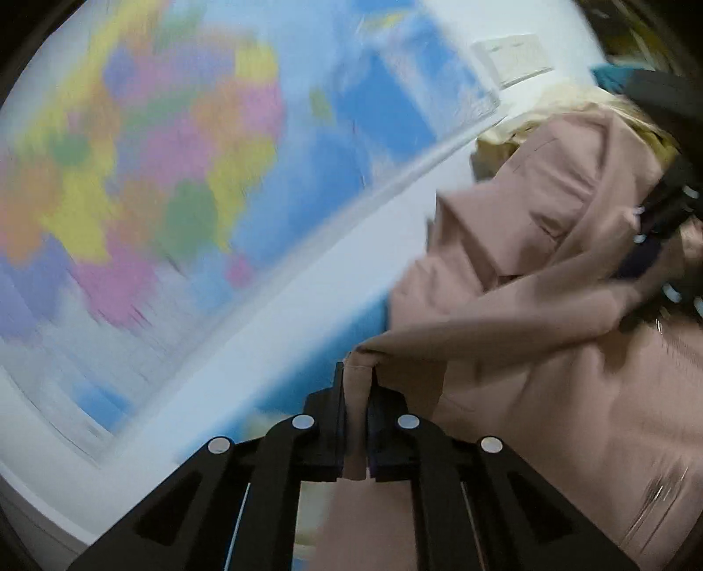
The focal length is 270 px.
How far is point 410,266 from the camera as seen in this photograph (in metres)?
0.321

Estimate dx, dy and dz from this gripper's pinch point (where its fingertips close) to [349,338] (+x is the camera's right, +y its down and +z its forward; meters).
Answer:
(-0.002, 0.011, 0.209)

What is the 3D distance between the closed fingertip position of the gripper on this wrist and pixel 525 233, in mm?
210

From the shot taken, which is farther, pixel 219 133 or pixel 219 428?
pixel 219 428

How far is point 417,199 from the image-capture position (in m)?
0.316

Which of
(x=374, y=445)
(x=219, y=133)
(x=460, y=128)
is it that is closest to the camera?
(x=374, y=445)

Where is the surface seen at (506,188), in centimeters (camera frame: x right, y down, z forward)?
(15.9, -11.7, 22.6)

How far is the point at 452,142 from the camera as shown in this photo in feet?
0.968

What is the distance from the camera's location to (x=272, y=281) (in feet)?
1.042

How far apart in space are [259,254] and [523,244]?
0.927 ft

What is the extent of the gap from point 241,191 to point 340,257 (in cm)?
14.3

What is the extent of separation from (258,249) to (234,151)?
0.388 ft

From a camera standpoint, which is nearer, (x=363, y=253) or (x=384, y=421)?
(x=384, y=421)

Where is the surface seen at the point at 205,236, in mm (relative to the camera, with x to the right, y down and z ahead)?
(-165, -74, 269)

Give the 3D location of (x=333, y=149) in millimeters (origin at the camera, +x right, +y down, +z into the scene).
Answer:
(-21, -177, 277)

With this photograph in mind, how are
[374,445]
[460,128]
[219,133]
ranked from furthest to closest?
[460,128] > [219,133] > [374,445]

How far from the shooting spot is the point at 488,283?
245mm

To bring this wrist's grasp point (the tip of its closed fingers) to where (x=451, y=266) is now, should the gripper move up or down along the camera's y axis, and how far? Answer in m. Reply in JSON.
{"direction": "up", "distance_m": 0.073}

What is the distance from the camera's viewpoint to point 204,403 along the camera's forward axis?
0.346 meters

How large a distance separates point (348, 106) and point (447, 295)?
0.246 m

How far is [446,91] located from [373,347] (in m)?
0.360

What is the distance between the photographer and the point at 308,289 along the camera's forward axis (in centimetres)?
33.5

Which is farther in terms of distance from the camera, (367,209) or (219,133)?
(367,209)

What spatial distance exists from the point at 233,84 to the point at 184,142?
85 millimetres

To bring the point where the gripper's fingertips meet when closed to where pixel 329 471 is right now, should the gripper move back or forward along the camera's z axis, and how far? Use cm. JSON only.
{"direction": "back", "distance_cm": 6.4}

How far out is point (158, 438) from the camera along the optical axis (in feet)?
1.130

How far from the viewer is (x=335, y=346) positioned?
1.121 ft
